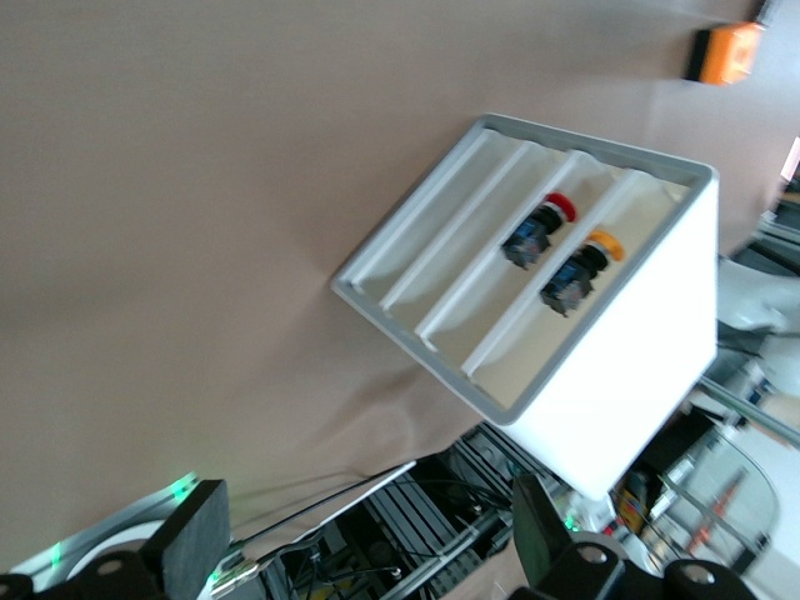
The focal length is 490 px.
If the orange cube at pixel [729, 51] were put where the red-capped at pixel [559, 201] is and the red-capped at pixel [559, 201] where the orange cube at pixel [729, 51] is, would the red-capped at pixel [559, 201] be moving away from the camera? yes
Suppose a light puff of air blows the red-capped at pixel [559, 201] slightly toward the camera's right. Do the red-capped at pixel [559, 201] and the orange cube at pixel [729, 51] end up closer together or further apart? closer together
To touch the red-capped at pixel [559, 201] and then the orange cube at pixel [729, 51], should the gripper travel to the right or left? right
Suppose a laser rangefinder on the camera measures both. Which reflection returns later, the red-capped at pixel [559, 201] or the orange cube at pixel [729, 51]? the orange cube
